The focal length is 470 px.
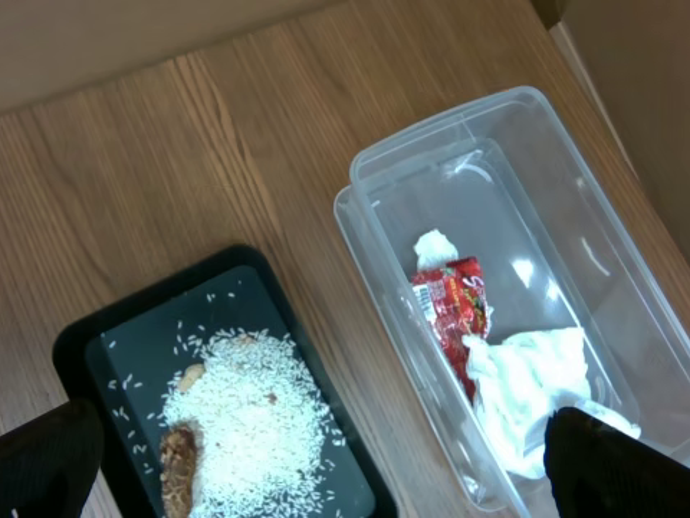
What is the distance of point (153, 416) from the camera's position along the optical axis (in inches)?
15.29

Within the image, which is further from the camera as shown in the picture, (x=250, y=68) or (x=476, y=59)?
(x=476, y=59)

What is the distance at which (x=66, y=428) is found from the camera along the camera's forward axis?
0.08m

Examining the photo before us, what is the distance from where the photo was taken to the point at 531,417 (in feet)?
1.33

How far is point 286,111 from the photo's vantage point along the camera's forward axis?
47.2 cm

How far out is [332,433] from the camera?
0.41m

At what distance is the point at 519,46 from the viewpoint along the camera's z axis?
0.54 m

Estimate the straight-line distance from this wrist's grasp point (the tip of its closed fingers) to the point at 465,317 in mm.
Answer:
324

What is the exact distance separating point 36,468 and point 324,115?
17.52 inches

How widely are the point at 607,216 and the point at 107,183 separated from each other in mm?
442

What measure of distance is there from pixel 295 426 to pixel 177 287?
6.35 inches

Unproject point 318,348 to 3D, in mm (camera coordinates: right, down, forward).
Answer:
(-25, 82, 426)

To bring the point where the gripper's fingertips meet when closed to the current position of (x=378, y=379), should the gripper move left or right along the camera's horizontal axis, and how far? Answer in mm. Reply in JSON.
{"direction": "right", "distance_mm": 35}

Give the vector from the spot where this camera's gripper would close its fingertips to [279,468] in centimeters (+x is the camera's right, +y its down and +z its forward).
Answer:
(-5.2, 14.5, 30.1)

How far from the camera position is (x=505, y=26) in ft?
1.78

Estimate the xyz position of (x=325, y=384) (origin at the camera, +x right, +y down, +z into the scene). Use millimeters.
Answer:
(-18, 113, 419)

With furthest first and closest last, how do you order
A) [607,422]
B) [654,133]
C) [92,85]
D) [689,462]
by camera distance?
1. [654,133]
2. [92,85]
3. [607,422]
4. [689,462]

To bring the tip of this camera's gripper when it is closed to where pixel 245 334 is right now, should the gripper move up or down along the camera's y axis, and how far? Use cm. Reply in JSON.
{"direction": "down", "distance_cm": 3.4}

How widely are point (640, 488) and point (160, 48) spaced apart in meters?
0.50

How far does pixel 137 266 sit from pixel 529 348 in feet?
1.20

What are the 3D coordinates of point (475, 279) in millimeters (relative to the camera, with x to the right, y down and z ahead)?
(113, 18, 414)

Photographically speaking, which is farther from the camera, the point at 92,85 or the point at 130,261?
the point at 92,85

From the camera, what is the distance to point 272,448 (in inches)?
15.66

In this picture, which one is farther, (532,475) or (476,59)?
(476,59)

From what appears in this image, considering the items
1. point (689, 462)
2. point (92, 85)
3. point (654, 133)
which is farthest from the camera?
point (654, 133)

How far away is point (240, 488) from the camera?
0.39m

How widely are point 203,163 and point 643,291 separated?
40.4cm
